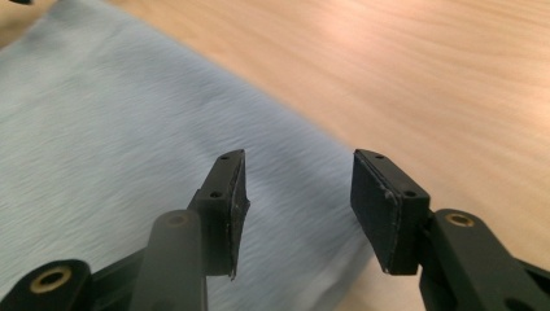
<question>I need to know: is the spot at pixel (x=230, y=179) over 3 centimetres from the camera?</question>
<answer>yes</answer>
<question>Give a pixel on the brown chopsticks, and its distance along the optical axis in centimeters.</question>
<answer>not visible</answer>
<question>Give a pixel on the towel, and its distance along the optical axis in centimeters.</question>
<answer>(x=130, y=149), 18 centimetres</answer>
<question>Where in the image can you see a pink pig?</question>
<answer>not found</answer>
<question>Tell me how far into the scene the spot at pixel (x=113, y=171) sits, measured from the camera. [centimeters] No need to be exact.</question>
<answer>approx. 17 centimetres</answer>
